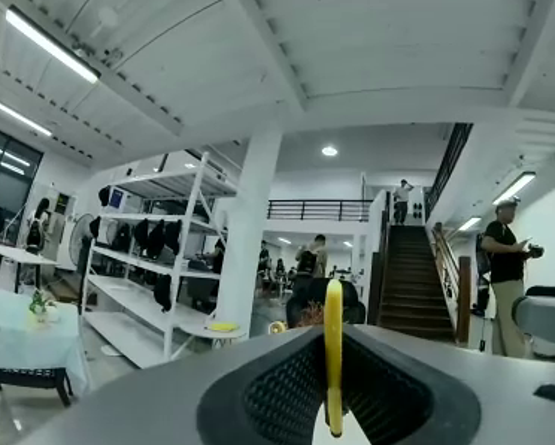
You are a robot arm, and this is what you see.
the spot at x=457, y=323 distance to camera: 2.45 meters
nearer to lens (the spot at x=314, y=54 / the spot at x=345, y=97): the spot at x=314, y=54
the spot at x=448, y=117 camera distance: 1.53 meters
